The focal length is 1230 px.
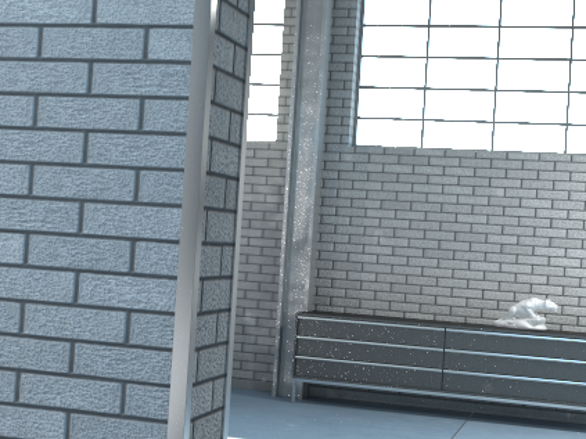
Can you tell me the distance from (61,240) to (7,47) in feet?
1.39

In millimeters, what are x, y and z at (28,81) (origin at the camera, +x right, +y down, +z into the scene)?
(-551, -289, 2530)

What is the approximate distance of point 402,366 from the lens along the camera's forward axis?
359 inches

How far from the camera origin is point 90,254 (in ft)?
8.15

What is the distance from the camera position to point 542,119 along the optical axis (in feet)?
31.7

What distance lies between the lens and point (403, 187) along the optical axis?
9701 millimetres

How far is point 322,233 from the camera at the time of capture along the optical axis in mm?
9849

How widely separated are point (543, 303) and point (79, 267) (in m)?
6.95

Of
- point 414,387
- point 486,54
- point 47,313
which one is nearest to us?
point 47,313

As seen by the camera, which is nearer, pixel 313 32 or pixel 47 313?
pixel 47 313

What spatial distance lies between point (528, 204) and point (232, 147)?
710cm

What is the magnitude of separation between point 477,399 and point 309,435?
5.51ft

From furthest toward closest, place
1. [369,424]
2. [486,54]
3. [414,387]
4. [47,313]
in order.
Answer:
[486,54] > [414,387] > [369,424] > [47,313]

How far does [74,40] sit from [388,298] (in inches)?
290

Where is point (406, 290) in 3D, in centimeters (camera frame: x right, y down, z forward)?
(88, 55, 967)

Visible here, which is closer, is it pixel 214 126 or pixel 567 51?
pixel 214 126

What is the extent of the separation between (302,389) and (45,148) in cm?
722

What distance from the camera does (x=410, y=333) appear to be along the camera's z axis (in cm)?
913

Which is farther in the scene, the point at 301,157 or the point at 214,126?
the point at 301,157

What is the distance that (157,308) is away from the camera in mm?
2448

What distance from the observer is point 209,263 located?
2537mm

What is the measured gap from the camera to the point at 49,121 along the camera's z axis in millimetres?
2516

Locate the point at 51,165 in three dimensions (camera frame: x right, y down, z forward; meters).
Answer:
(-0.50, -0.11, 2.51)
